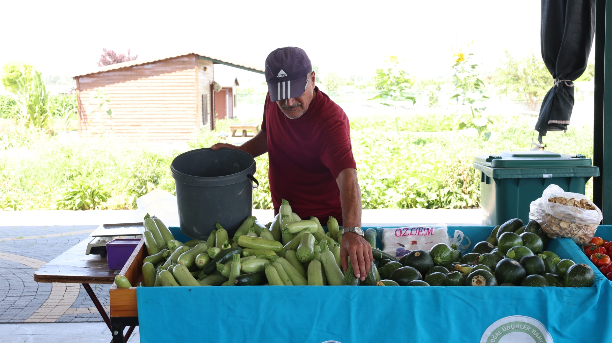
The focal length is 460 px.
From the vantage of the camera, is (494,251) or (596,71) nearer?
(494,251)

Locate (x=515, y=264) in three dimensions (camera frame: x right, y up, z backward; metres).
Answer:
(0.92, -0.41, -2.00)

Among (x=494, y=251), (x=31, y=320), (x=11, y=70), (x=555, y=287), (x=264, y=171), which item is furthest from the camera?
(x=11, y=70)

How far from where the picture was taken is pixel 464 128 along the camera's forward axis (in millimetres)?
8484

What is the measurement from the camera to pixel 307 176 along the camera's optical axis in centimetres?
282

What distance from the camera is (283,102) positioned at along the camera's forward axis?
8.07 ft

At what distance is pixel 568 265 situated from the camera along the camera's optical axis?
1992mm

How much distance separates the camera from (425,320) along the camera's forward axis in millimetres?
1859

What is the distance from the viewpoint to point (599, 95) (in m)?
4.24

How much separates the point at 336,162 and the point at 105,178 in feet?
23.3

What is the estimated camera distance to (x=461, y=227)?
2703mm

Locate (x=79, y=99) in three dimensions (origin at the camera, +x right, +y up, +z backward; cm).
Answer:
(-711, 226, -1428)

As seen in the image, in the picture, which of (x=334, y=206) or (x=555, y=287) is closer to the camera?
(x=555, y=287)

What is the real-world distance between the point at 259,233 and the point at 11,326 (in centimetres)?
259

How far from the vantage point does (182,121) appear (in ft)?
46.8

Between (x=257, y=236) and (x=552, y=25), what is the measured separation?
12.4ft

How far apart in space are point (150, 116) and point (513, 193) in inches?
497

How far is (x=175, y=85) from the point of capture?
14.2 metres

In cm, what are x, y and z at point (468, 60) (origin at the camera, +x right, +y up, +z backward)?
(293, 201, -820)

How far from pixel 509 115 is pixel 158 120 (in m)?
10.5

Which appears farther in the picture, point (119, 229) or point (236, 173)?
point (119, 229)

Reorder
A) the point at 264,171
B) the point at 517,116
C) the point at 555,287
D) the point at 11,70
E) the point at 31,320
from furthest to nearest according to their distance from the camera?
the point at 11,70 → the point at 517,116 → the point at 264,171 → the point at 31,320 → the point at 555,287

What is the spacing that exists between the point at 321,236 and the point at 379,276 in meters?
0.42
